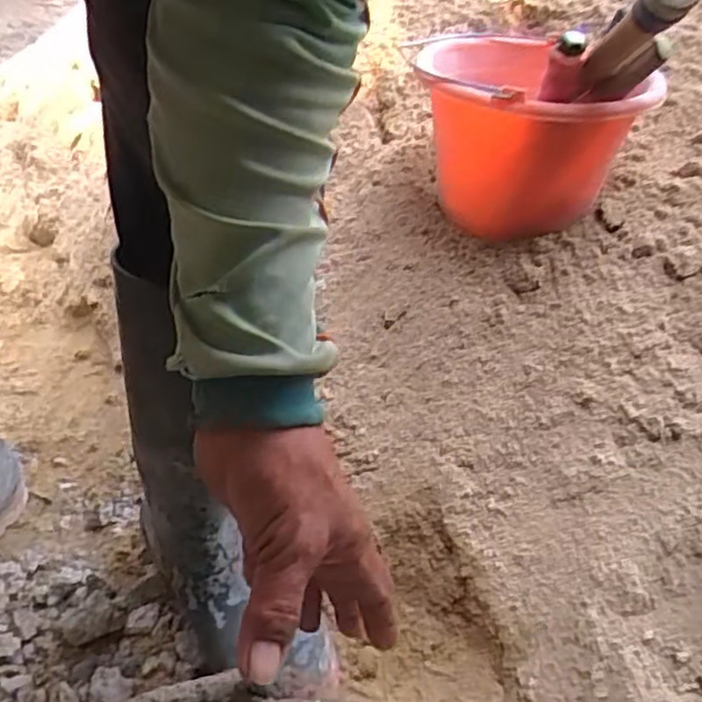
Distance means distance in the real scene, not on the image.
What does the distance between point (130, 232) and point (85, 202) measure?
0.703m

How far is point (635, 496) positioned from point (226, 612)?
0.365 meters

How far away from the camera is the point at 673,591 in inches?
22.18

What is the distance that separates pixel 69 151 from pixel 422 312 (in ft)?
2.995

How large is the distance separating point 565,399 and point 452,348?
11.9cm

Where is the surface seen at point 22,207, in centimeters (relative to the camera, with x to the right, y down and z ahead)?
(-61.8, -27.0, 130.2)

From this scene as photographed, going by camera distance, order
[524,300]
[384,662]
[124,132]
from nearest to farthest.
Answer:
[124,132]
[384,662]
[524,300]

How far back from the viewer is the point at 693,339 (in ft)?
2.122

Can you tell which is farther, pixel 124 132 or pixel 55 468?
pixel 55 468

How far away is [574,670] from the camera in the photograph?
0.541 metres

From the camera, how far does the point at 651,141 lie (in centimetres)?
80.0

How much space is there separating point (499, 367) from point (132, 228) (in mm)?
351

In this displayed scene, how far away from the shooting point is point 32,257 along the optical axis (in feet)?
3.916

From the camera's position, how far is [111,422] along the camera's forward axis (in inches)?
34.48

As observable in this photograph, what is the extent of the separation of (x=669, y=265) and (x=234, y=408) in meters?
0.518

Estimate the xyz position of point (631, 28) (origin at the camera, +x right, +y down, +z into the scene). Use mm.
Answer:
(211, -243, 521)

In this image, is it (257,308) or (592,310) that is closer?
(257,308)

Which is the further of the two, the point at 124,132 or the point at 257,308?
the point at 124,132

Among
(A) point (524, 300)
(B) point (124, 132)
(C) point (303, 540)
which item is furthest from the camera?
(A) point (524, 300)

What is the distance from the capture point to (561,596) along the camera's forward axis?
1.833 ft

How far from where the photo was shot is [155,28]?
1.168ft

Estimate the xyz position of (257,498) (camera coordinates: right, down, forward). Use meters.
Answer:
(-0.042, 0.066, 0.310)

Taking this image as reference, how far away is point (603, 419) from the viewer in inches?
24.00
